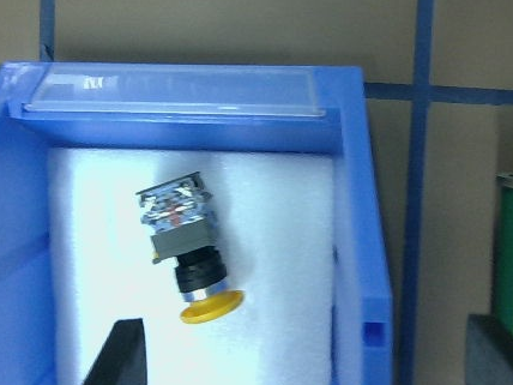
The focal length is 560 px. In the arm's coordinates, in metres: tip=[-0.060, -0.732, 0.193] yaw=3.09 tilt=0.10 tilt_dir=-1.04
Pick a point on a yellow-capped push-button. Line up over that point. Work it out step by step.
Yellow-capped push-button: at (186, 253)
Going straight down, the gripper lands at: (298, 222)
Error right in the picture ≈ -0.062 m
Error up in the picture ≈ -0.011 m
Picture right, in the arm's axes = (cos(yaw), sin(yaw)) = (cos(3.09), sin(3.09)) = (-0.999, 0.052)
Picture up, in the arm's axes = (-sin(yaw), cos(yaw)) = (-0.052, -0.999)
Move = error right × picture right + error up × picture up = -0.062 × (-0.999, 0.052) + (-0.011) × (-0.052, -0.999) = (0.063, 0.008) m
New position = tip + move = (-0.060, -0.732) + (0.063, 0.008) = (0.003, -0.724) m
Length of the move = √(0.063² + 0.008²) = 0.064 m
Lined up to begin with (within 0.02 m)? 0.064 ≥ 0.02, so no
